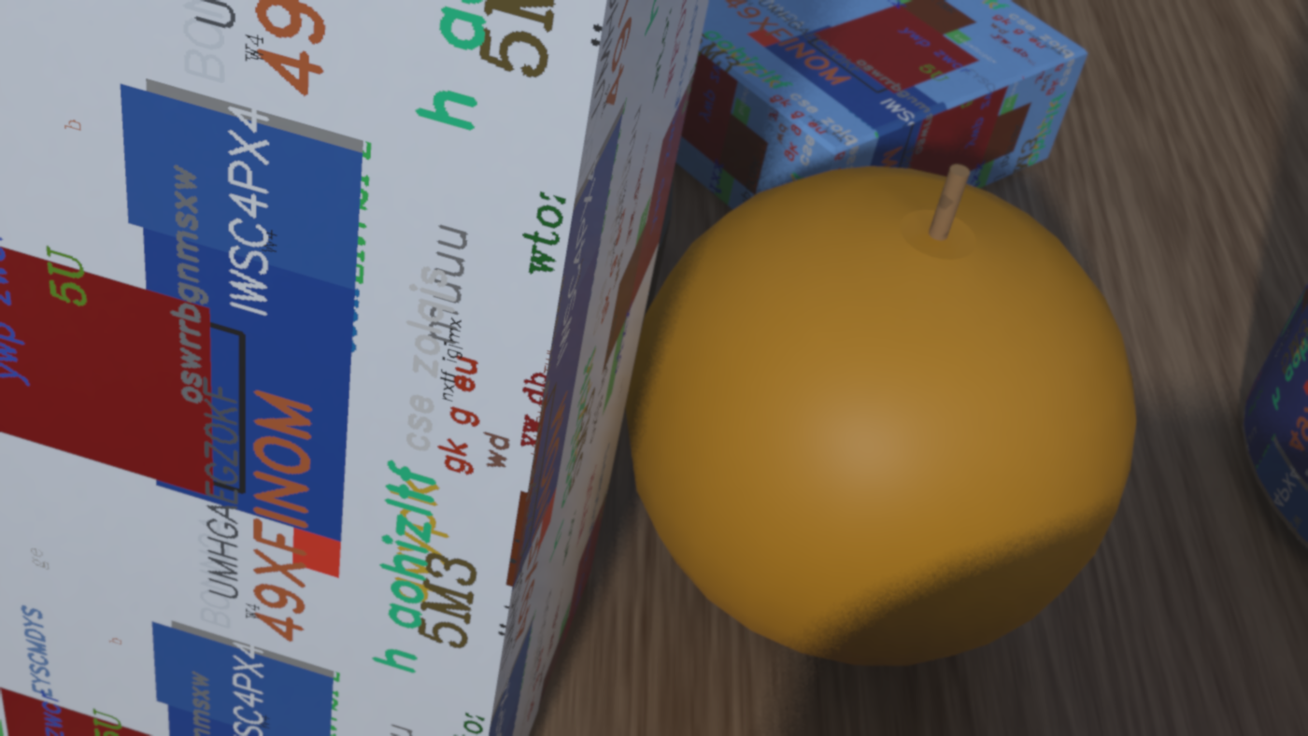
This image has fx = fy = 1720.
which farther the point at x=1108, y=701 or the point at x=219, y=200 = point at x=1108, y=701
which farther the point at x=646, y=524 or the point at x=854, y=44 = point at x=854, y=44
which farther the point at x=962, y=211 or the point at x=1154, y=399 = point at x=1154, y=399
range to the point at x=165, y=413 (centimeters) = 16.4
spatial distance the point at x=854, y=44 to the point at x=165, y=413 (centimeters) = 19.3
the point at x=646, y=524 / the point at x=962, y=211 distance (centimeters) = 7.2
